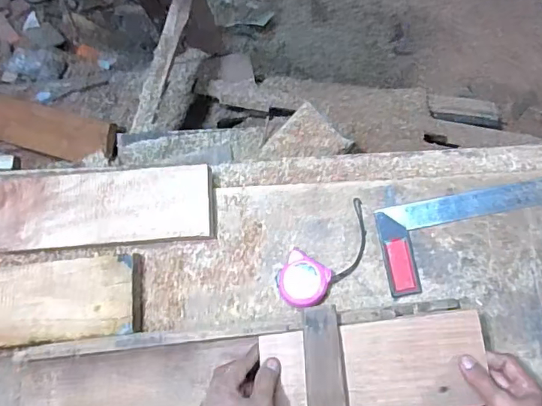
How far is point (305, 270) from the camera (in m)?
0.685
